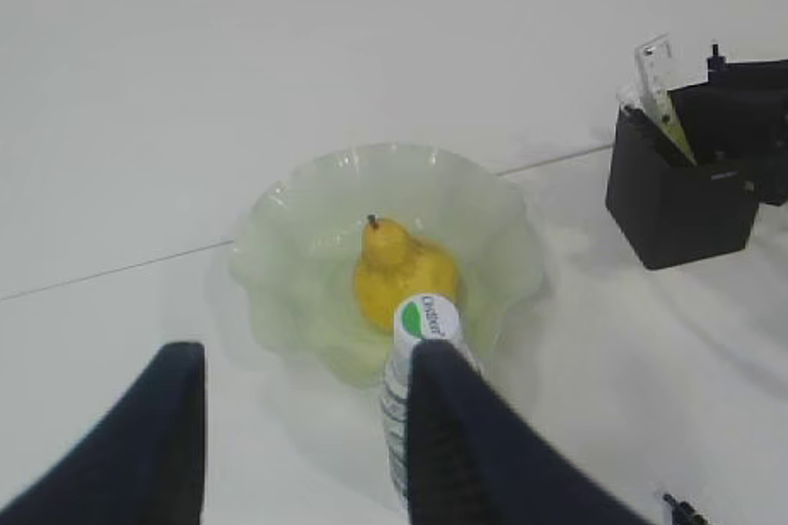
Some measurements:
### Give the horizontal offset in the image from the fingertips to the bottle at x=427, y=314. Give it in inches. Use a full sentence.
The sideways correction needed to align the end effector with the bottle at x=427, y=314 is 2.4 in right.

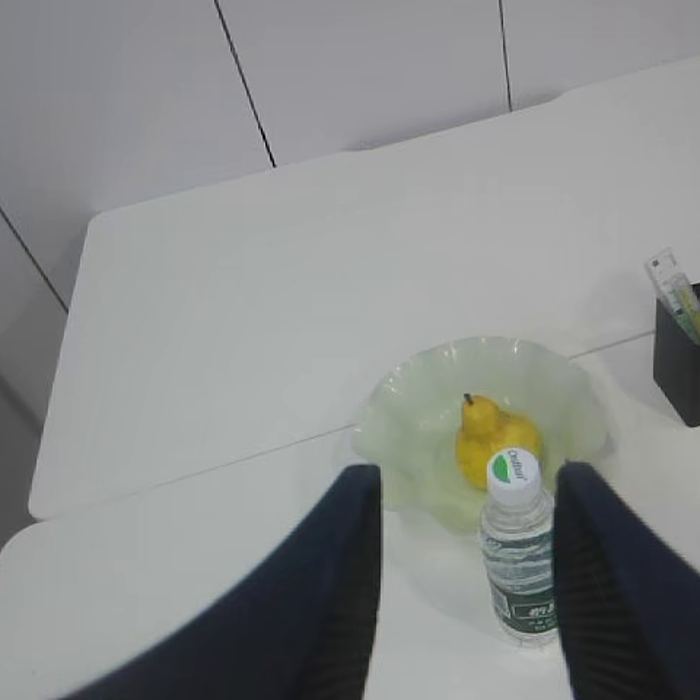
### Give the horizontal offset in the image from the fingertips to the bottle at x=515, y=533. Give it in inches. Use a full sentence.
The sideways correction needed to align the end effector with the bottle at x=515, y=533 is 1.4 in right.

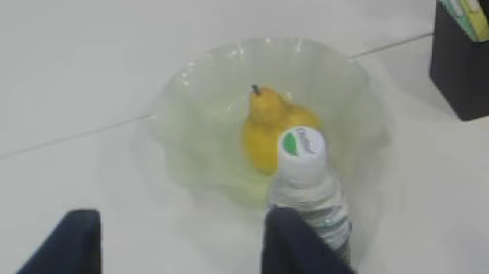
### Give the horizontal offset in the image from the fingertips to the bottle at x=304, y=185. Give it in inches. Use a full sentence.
The sideways correction needed to align the end effector with the bottle at x=304, y=185 is 3.4 in right.

